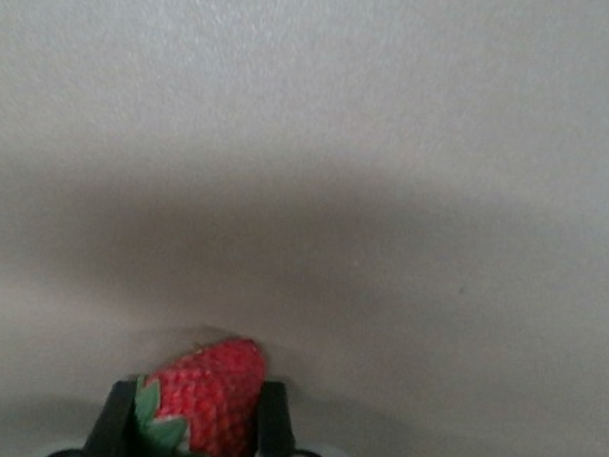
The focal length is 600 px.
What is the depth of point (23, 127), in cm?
15.0
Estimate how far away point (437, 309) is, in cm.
15.7
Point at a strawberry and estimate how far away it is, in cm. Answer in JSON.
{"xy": [193, 405], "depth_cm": 13.7}
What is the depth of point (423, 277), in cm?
15.6
